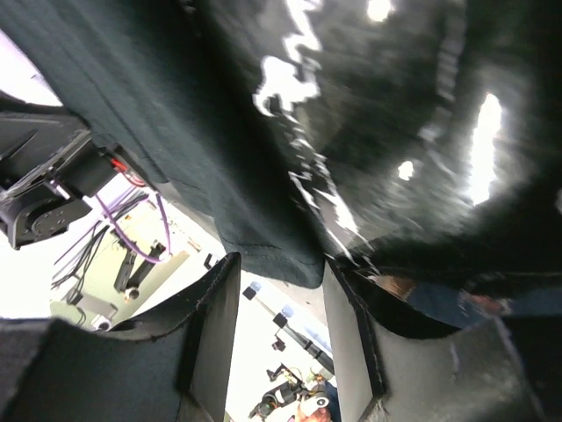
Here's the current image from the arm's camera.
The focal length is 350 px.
[request] Say which is more distant from the camera: pixel 249,209 or pixel 156,17.
[reply] Pixel 249,209.
[request] Compute the depth of pixel 479,248 in camera coordinates.
[reply] 61 mm.
[request] How far back from the lens is pixel 529,296?
[reply] 61 mm.
